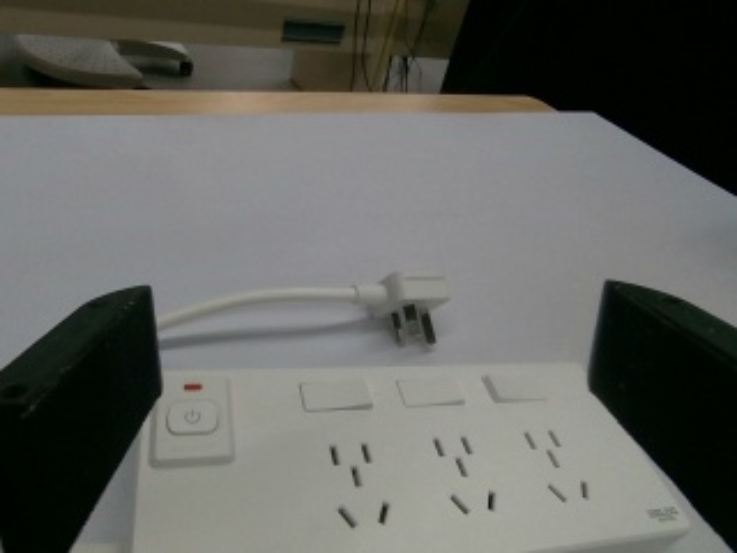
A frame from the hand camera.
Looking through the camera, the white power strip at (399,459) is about 0.195 metres away.
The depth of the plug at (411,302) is 0.266 metres.
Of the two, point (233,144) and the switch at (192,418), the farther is point (233,144).
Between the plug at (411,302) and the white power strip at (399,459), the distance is 0.092 metres.
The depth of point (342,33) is 1.636 metres.
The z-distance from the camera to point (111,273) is 0.260 metres.
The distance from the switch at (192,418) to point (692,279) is 0.413 metres.
